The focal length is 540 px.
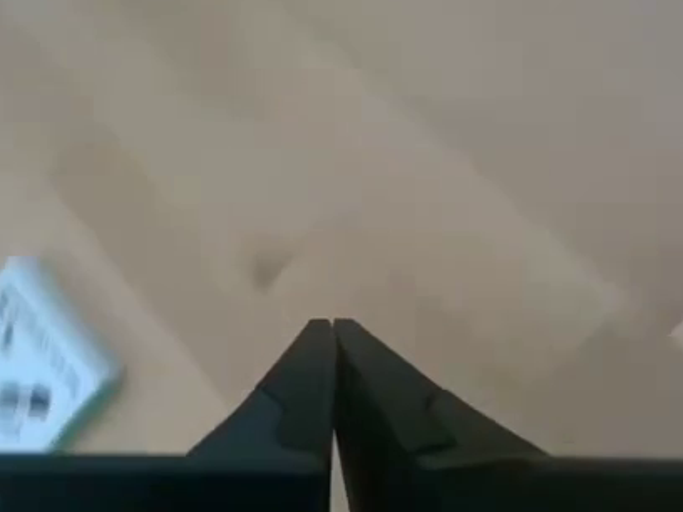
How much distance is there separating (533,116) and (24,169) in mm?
246

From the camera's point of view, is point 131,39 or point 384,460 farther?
point 131,39

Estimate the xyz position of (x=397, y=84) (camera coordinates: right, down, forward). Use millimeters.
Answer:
(22, -68, 220)

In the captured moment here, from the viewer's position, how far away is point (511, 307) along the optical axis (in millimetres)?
205

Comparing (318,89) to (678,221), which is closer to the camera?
(678,221)

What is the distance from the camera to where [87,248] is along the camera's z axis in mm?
258

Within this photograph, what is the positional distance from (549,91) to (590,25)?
2.6 centimetres

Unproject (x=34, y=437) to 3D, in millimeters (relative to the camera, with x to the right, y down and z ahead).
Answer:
(-147, 87, 244)

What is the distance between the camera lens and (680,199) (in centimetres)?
19.3

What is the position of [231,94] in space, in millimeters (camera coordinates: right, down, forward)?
(-49, -72, 240)

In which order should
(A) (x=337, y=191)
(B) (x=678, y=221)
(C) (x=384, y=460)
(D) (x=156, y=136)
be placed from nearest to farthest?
(C) (x=384, y=460) → (B) (x=678, y=221) → (A) (x=337, y=191) → (D) (x=156, y=136)

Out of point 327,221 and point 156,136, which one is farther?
point 156,136

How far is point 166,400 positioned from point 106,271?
2.72 inches

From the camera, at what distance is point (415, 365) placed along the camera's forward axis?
8.39 inches

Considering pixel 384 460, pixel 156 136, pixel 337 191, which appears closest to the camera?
pixel 384 460

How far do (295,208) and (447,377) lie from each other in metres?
0.091

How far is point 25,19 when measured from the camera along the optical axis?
0.275 meters

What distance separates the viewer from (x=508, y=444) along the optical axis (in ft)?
0.211

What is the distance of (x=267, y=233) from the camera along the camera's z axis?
232 mm

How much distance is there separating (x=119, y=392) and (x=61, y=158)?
12.3 centimetres

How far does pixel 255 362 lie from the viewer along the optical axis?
23.1 cm

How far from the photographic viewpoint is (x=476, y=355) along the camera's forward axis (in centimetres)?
20.7

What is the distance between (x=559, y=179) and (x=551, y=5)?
6.4 centimetres
